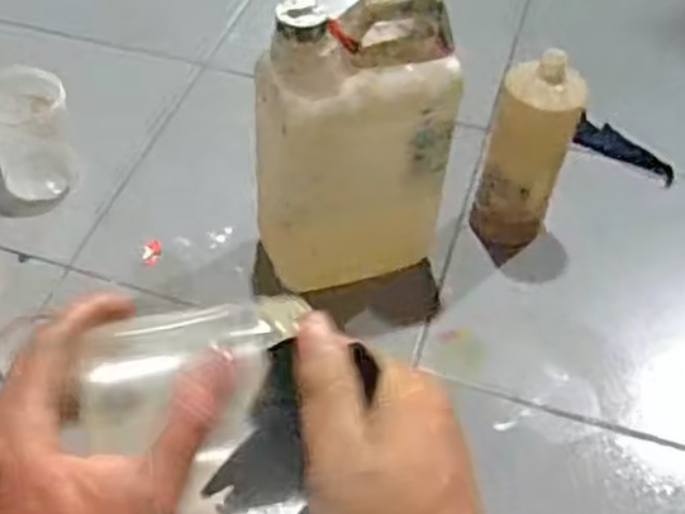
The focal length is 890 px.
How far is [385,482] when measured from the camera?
1.050 ft

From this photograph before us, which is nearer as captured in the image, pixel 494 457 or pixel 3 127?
pixel 494 457

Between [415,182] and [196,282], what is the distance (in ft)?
0.875

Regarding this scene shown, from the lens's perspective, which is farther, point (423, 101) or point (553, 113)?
point (553, 113)

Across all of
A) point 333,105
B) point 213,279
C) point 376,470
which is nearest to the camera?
point 376,470

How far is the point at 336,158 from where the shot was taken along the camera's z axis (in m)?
0.842

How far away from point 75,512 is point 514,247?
2.495ft

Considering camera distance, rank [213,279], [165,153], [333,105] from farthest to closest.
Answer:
[165,153]
[213,279]
[333,105]

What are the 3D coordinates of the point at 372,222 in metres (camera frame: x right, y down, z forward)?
(0.029, -0.035, 0.915)

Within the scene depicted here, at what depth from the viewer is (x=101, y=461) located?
31.9cm

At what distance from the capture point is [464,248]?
1.022m

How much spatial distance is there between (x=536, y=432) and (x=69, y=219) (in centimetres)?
57.7

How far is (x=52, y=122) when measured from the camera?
1.039 metres

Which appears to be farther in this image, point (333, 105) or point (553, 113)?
point (553, 113)

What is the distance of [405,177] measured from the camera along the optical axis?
2.907 feet

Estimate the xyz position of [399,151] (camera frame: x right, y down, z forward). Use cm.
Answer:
(5.2, -10.0, 85.8)

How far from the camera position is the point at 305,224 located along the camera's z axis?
2.936ft

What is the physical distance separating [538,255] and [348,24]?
0.366 meters

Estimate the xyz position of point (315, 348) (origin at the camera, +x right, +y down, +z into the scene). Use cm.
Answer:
(-1.1, 3.6, 34.8)

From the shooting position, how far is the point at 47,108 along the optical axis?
1.032 metres

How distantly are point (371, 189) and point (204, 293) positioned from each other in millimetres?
222

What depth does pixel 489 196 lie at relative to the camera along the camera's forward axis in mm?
1004
